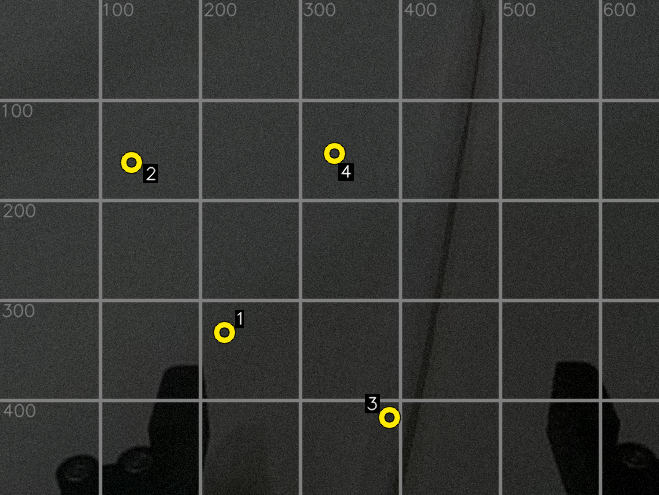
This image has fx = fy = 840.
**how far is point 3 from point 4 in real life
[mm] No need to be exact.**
91 mm

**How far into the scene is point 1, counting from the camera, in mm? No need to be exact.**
216 mm

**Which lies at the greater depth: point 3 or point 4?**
Point 4

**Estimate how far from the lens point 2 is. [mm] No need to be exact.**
256 mm

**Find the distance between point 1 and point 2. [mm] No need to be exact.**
71 mm

